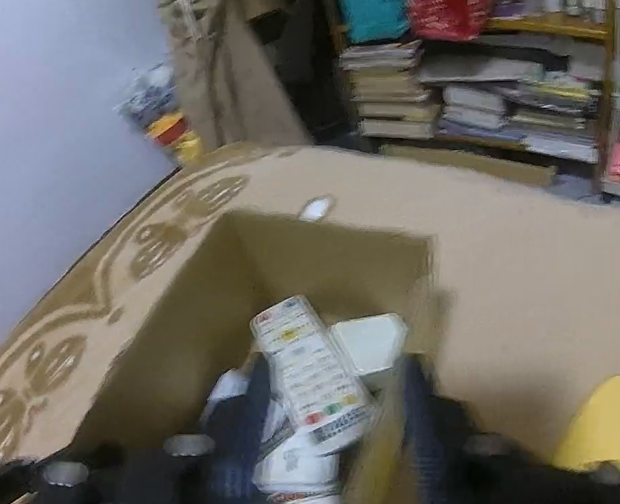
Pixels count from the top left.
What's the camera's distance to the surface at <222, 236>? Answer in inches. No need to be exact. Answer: The depth is 11 in.
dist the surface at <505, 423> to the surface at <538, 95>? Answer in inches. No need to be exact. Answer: Roughly 34 in.
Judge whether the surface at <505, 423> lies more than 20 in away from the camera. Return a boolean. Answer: false
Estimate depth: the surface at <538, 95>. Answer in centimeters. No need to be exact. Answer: 83 cm or so.
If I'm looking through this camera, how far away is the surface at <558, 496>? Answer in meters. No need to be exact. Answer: About 0.06 m from the camera.
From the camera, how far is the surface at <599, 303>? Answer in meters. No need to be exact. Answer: About 0.27 m from the camera.
